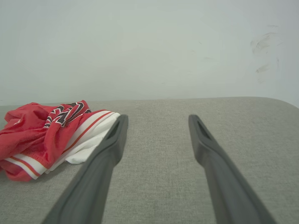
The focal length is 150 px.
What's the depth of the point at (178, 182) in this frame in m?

0.197

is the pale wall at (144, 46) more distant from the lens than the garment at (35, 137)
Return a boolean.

True

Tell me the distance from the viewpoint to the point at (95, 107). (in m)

0.406

